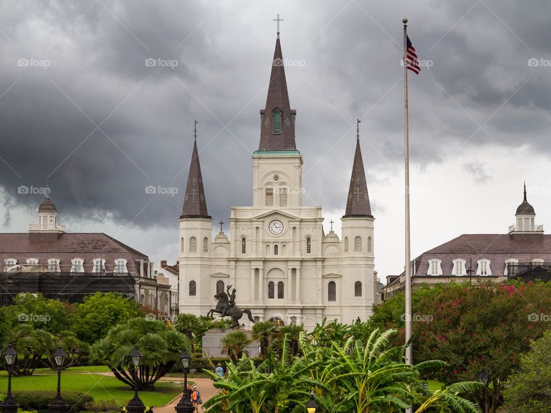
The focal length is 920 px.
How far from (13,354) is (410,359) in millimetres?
15165

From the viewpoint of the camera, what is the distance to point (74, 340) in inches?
2267

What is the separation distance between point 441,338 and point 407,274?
700 centimetres

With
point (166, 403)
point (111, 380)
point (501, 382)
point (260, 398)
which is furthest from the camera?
point (111, 380)

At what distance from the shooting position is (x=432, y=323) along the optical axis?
125 ft

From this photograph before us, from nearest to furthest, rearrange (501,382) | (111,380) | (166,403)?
1. (501,382)
2. (166,403)
3. (111,380)

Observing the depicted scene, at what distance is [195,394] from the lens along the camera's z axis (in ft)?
123

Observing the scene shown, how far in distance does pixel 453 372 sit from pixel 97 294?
46.6 meters

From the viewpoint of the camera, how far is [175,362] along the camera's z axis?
50820 mm

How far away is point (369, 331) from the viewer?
160 feet

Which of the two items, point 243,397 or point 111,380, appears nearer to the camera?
point 243,397

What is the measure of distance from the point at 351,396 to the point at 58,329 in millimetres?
49485

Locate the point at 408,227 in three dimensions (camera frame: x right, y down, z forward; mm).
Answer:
(4518, 705, 31181)

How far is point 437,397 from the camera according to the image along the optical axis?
2399cm

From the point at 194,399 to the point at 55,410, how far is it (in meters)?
5.73

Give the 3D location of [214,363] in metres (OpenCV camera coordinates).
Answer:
(-3.81, 9.84, 57.44)

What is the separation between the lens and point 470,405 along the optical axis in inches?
939

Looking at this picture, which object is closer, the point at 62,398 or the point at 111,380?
the point at 62,398

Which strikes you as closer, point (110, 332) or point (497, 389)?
point (497, 389)

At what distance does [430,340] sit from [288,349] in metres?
9.94

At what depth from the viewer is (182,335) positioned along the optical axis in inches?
1869

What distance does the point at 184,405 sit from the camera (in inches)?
1222

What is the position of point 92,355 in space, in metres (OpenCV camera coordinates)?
(-9.24, 7.56, 46.42)
